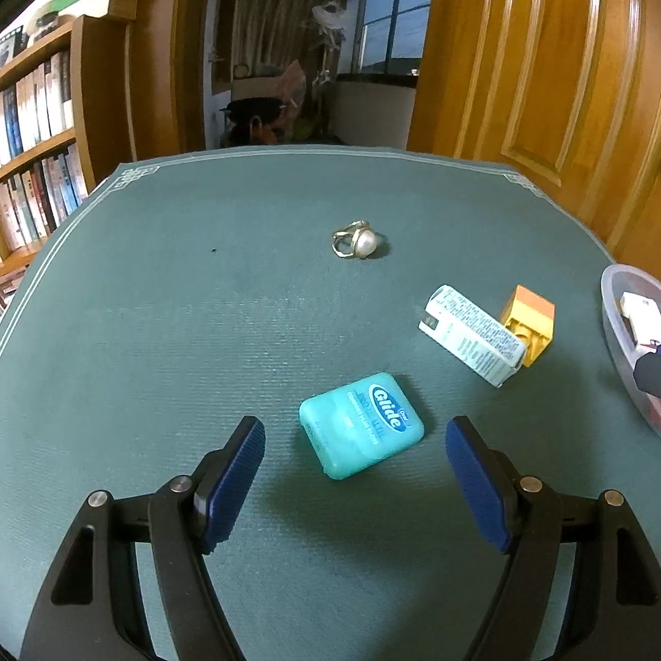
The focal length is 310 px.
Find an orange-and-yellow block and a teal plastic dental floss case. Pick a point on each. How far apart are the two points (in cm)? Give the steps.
Orange-and-yellow block: at (529, 315), depth ≈ 17.4 cm
Teal plastic dental floss case: at (364, 421), depth ≈ 13.5 cm
Gap across the image ≈ 11.7 cm
Depth gap = 17.4 - 13.5 = 3.9 cm
Total distance = √(gap across the image² + depth gap²) = √(11.7² + 3.9²) = 12.3 cm
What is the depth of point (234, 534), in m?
0.108
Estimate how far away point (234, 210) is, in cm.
26.8
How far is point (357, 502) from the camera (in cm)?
12.5
